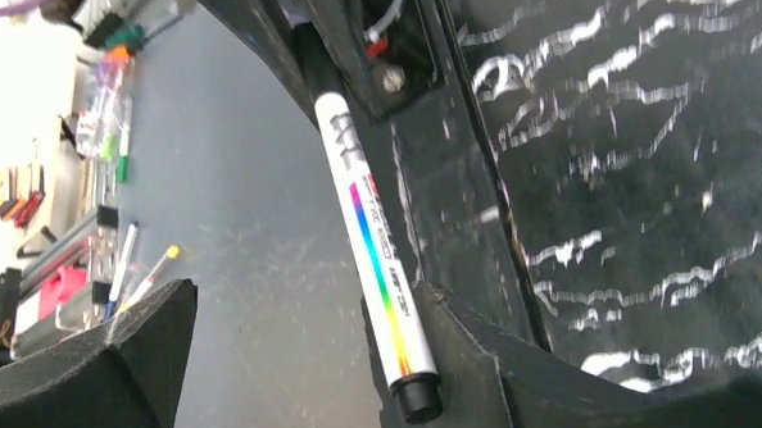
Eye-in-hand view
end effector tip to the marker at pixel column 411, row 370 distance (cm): 4.5
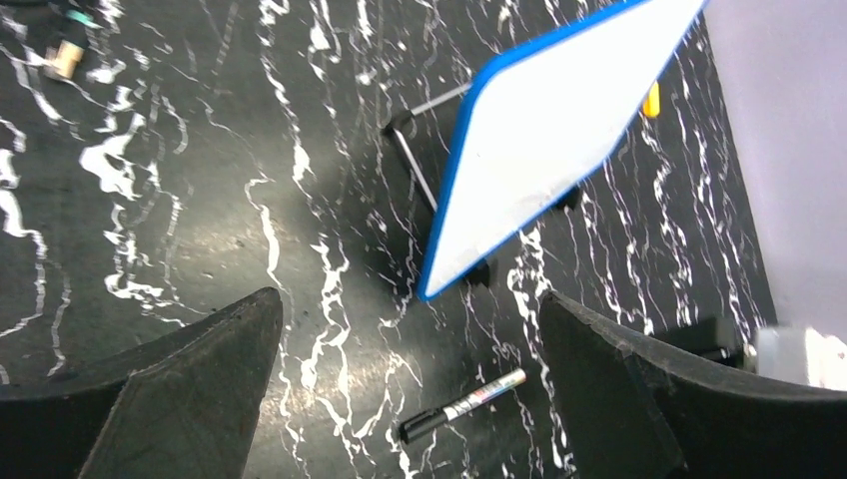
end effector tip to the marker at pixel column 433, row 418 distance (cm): 24.5
